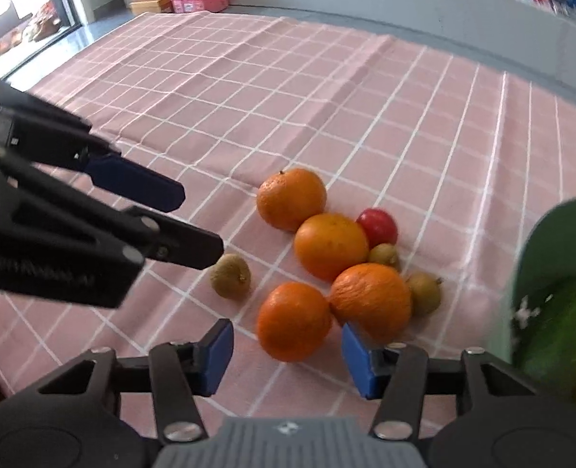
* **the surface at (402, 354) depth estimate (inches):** 3.8
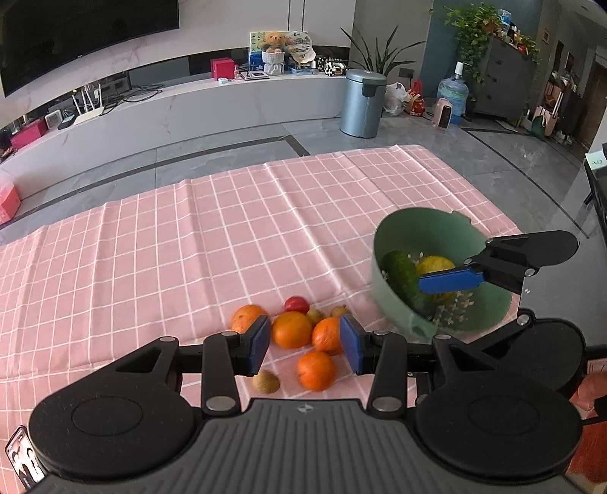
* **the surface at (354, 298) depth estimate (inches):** 14.0
